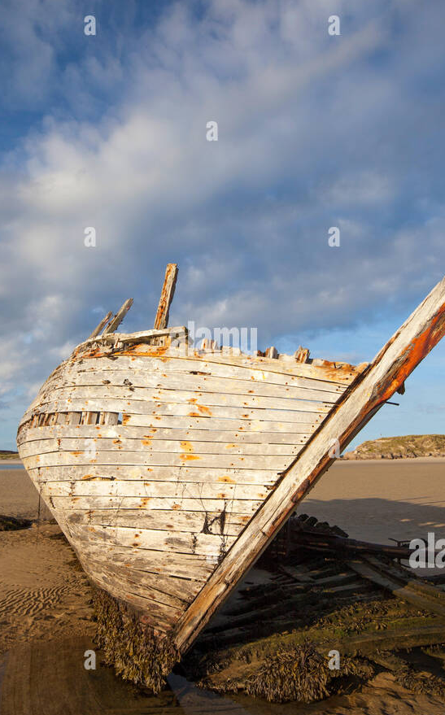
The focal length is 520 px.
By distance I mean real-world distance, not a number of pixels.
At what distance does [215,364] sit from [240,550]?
1862 mm

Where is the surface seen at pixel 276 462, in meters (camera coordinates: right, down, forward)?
(0.52, 1.03, 4.97)

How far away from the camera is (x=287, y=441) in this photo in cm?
498

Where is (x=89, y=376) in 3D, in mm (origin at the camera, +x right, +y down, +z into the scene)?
(-1565, 240, 6014)

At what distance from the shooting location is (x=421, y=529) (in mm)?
14984

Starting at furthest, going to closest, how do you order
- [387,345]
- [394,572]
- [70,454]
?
1. [394,572]
2. [70,454]
3. [387,345]

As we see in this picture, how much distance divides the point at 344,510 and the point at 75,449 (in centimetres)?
1596

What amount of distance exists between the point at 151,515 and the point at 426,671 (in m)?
3.61

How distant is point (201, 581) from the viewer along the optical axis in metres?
5.09

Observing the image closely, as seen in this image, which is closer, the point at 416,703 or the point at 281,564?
the point at 416,703

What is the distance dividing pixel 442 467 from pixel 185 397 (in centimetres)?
3975

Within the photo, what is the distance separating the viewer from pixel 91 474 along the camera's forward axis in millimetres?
5692

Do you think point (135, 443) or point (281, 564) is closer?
point (135, 443)

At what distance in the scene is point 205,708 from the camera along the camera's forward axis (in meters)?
5.03

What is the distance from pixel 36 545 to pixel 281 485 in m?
10.1

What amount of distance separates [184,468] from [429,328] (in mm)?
2665

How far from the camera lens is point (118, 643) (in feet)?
19.4

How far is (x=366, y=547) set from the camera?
8429mm

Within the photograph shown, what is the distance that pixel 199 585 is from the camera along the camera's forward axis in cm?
509

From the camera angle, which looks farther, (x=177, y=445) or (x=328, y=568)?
(x=328, y=568)

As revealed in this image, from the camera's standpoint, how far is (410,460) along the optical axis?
171 ft

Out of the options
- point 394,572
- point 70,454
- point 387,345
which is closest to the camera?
point 387,345

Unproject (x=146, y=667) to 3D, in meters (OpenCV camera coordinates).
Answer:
(-0.82, 3.32, 5.33)
